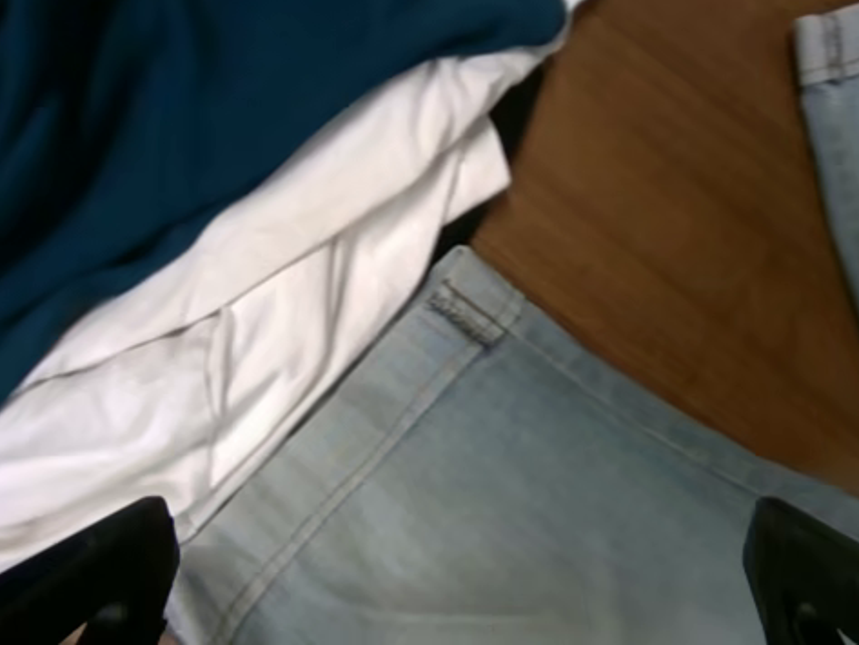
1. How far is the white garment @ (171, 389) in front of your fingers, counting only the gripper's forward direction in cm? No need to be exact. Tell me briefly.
Close to 10 centimetres.
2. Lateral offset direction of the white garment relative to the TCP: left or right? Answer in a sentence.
That's left.
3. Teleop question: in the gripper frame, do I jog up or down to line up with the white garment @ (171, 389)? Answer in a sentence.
Move down.
